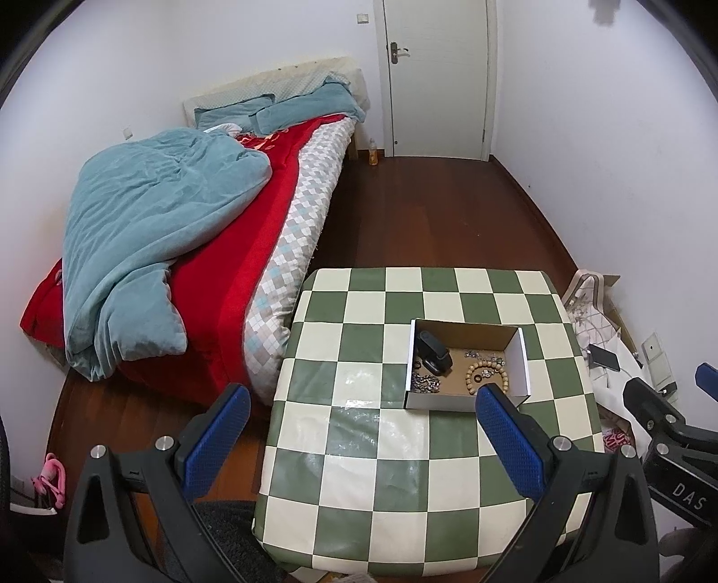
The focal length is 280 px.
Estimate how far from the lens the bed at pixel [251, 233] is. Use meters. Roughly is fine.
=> 0.65 m.
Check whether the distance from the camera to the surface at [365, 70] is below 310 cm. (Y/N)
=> Y.
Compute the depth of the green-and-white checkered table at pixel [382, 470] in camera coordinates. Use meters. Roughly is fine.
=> 0.34 m.
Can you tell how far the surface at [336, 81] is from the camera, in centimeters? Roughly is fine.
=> 153 cm.
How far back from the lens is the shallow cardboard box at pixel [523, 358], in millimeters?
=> 355 mm.
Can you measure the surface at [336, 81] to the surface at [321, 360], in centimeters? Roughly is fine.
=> 205 cm.
